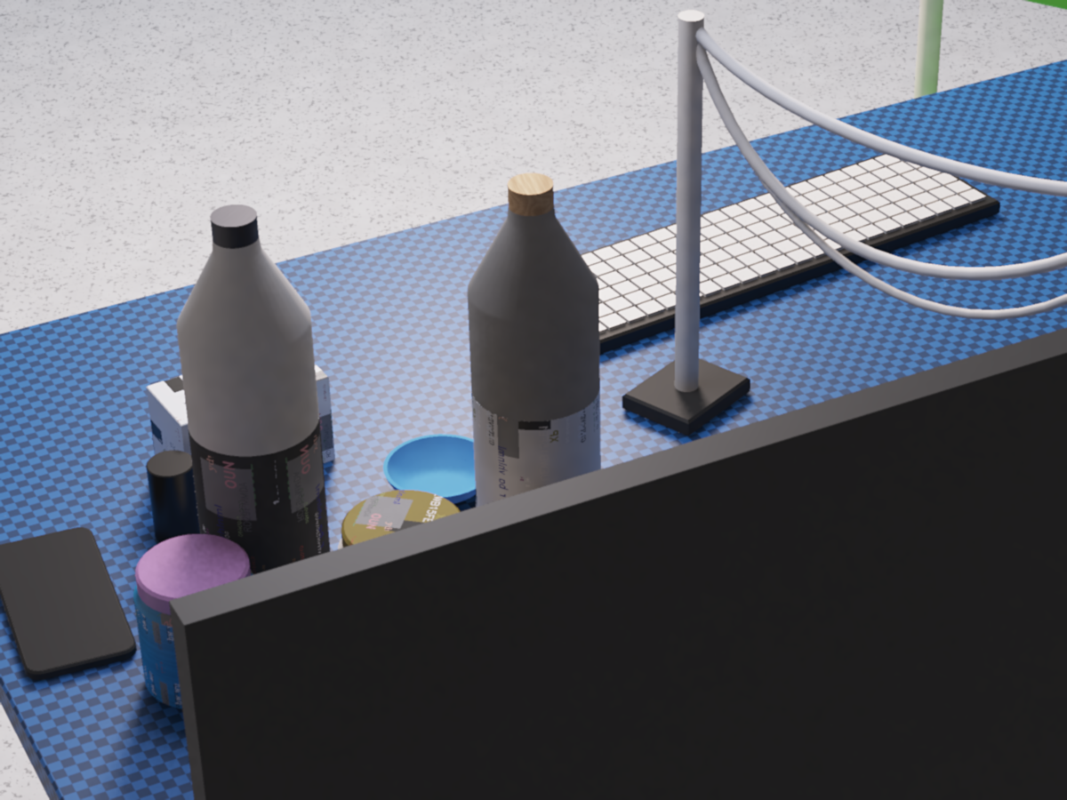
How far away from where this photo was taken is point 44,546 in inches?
72.31

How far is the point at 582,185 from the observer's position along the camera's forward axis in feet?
7.546

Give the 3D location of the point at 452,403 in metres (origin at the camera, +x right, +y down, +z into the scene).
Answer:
(-0.064, 0.002, 2.000)

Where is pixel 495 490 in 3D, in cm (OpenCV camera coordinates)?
(-2.6, 6.2, 173.7)

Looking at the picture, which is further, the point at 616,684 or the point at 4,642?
the point at 4,642

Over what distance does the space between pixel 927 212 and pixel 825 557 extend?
3.200ft

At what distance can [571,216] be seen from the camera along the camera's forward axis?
7.387 ft

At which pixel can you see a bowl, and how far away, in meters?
(434, 466), 1.918 meters

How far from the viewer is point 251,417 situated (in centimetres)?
165.0

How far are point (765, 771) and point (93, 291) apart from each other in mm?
2516

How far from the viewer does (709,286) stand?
83.05 inches

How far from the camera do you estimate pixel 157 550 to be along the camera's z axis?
1.682 m

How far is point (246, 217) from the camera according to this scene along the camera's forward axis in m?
1.616

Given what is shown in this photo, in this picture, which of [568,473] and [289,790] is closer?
[289,790]

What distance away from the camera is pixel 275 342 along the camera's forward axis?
5.346 ft

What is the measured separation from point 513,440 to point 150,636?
0.273m

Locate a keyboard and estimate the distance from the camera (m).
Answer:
(774, 246), 2.165 m

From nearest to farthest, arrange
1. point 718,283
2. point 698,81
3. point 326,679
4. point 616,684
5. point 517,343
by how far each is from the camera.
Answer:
point 326,679, point 616,684, point 517,343, point 698,81, point 718,283

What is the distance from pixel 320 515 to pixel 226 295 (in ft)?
0.613
